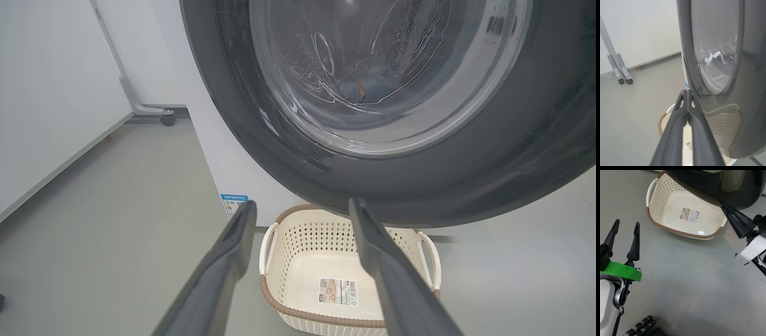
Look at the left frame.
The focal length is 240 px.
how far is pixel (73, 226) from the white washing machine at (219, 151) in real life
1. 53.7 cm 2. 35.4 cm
1. 53.7 cm
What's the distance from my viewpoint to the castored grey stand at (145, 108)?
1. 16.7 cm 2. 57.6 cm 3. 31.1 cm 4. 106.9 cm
4. 106.9 cm
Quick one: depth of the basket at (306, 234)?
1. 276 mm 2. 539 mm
2. 539 mm
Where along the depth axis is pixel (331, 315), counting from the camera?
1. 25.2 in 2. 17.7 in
2. 17.7 in
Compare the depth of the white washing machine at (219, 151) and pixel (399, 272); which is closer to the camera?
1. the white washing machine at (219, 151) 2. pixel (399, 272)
2. pixel (399, 272)
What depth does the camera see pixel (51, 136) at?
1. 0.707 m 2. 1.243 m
1. 0.707 m
